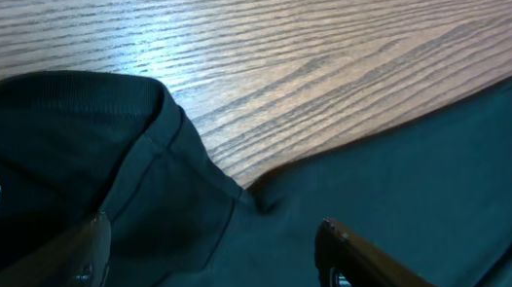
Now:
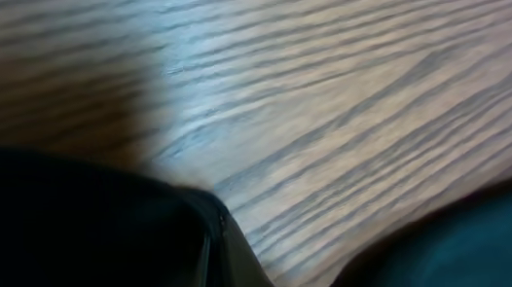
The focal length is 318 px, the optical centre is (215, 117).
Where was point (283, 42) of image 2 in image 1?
[225, 48]
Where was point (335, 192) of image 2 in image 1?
[256, 134]
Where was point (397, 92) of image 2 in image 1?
[293, 80]
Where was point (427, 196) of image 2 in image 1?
[315, 143]
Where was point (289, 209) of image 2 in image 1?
[229, 141]
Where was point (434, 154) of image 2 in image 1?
[318, 118]
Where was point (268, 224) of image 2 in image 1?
[217, 147]
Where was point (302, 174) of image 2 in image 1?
[236, 121]
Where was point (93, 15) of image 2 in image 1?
[128, 29]
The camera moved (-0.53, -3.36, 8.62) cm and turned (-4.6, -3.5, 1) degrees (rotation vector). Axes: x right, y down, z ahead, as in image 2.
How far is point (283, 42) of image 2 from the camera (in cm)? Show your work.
Match in image 1: (225, 48)
Lens distortion: small
With the camera's turn undone = (225, 48) rotated by (4.6, 3.5, -1) degrees = (243, 20)
Disparity in x = 243 - 283 = -40 px
Pixels from centre = 243 - 215 = 28 px
Depth = (focal length * move right - pixels from centre * move ahead) / disparity = (318 * (-0.53) - 28 * 8.62) / (-40) = (-168.54 - 241.36) / (-40) = -409.9 / (-40) = 10.2 cm
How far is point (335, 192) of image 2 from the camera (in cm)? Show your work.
Match in image 1: (256, 134)
Lens distortion: small
With the camera's turn undone = (256, 134) rotated by (4.6, 3.5, -1) degrees = (276, 108)
Disparity in y = 108 - 192 = -84 px
Pixels from centre = 108 - 117 = -9 px
Depth = (focal length * move down - pixels from centre * move ahead) / disparity = (318 * (-3.36) - (-9) * 8.62) / (-84) = (-1068.48 - (-77.58)) / (-84) = -990.9 / (-84) = 11.8 cm
